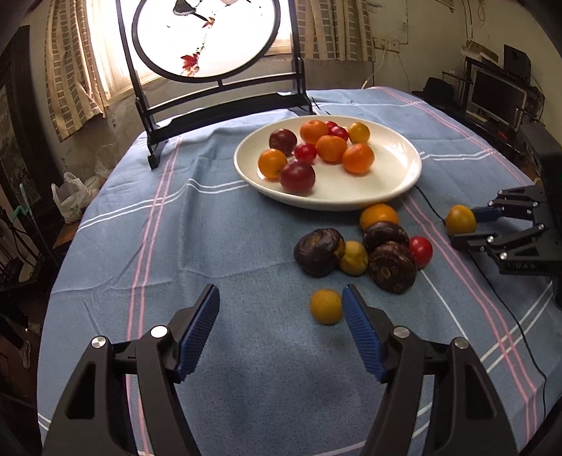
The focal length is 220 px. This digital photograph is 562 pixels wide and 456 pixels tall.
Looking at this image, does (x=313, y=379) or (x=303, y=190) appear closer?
(x=313, y=379)

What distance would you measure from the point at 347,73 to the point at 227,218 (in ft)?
3.891

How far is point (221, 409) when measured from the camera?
0.357 ft

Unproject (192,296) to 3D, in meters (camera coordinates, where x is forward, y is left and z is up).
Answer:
(0.165, 0.072, -0.056)

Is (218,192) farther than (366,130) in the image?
No

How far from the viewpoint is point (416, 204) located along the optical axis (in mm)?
232

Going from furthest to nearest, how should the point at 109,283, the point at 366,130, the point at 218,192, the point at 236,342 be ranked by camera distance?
1. the point at 366,130
2. the point at 218,192
3. the point at 109,283
4. the point at 236,342

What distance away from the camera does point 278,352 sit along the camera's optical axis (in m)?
0.140

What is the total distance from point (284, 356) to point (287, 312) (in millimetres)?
36

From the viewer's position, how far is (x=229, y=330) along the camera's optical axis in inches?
6.04

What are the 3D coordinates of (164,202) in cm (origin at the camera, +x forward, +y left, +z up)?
(28.0, 16.3, 3.7)

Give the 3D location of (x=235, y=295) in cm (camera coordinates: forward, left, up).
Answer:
(17.6, 3.8, -5.6)

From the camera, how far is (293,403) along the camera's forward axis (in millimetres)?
112

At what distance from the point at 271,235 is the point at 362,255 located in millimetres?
91

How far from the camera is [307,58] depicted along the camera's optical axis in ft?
2.643

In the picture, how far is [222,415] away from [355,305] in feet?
0.382

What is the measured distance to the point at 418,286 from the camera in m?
0.162

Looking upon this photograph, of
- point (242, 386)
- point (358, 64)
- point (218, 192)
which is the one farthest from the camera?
point (358, 64)

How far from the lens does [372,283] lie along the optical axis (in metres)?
0.172

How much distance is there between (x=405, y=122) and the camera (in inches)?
16.76

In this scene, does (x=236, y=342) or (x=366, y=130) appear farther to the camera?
(x=366, y=130)

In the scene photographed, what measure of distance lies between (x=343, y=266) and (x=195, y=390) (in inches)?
5.94

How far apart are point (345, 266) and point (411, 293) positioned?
64 mm
